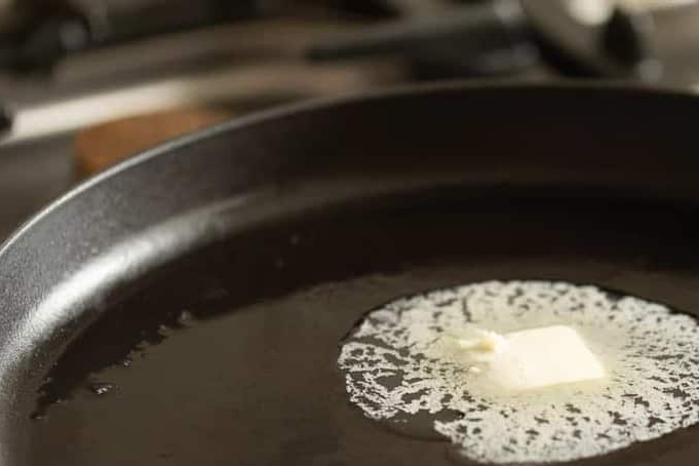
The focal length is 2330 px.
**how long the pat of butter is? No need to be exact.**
36 mm

